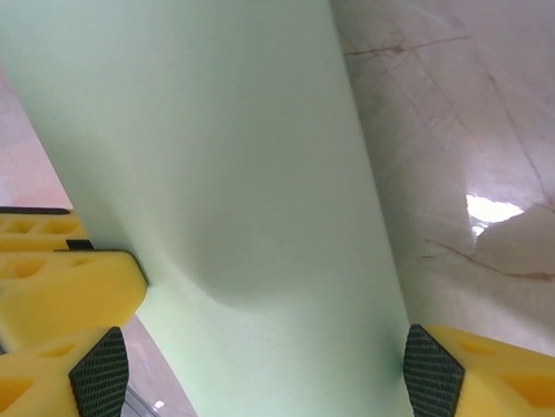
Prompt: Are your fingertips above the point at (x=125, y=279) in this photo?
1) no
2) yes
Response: 1

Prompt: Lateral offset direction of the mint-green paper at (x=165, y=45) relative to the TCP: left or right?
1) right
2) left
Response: 2

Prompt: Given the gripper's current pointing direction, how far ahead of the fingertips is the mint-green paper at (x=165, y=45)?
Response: 2.3 centimetres.

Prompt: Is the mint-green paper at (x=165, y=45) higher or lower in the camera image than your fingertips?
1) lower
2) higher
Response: 2

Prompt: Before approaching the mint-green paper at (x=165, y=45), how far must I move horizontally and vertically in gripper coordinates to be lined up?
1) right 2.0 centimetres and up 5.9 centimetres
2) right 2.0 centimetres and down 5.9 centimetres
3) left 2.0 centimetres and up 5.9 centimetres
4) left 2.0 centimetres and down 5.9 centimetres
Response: 3

